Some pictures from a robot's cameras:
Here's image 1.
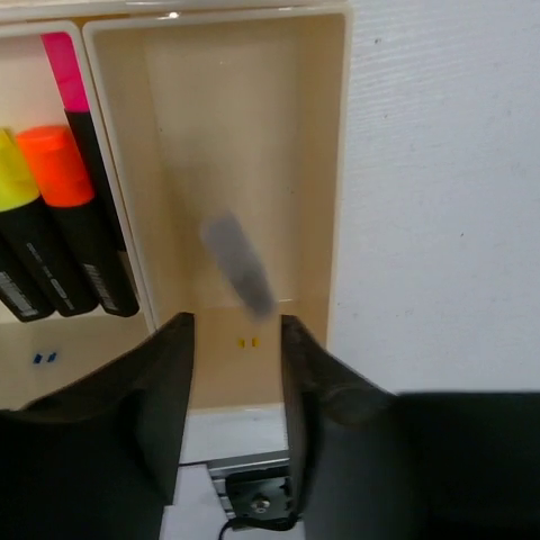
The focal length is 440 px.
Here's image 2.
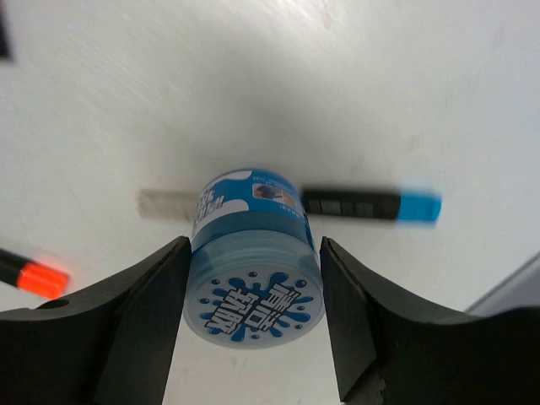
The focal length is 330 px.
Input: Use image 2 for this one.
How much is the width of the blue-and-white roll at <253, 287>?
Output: 5.5 cm.
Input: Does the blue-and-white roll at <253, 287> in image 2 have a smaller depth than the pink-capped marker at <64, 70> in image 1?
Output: Yes.
